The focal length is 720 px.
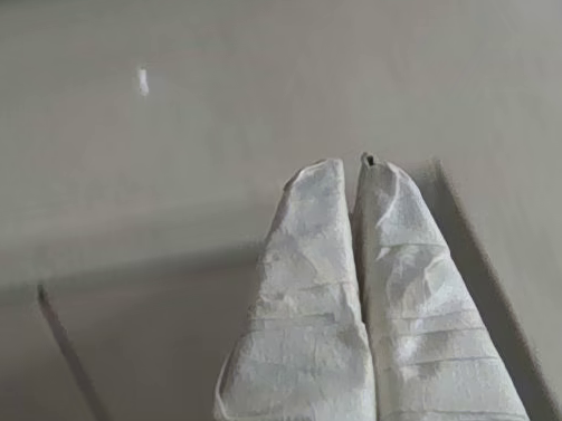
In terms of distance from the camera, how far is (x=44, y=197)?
0.367 meters

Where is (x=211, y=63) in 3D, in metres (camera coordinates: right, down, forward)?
(-0.042, -0.089, 0.437)

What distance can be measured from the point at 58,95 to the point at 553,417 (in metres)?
0.315

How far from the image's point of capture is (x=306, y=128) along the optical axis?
1.292 feet

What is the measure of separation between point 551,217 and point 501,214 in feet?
0.075

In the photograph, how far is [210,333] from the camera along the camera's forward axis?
0.376m

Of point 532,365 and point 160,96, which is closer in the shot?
point 532,365

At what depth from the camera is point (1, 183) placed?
37.6 centimetres

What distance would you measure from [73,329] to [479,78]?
0.857 ft

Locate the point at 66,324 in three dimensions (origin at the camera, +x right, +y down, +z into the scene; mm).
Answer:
(-105, 56, 349)

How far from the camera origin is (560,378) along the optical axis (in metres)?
0.276

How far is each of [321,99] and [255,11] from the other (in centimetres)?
10.1

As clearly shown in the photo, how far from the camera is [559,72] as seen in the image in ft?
1.354

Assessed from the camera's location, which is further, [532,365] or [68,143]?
[68,143]

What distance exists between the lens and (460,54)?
431mm

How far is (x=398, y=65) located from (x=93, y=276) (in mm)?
215

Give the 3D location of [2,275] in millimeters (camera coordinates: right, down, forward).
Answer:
(-130, 30, 334)

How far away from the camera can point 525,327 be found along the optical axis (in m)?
0.294

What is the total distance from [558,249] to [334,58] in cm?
18.2

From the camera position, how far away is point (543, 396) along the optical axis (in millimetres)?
277
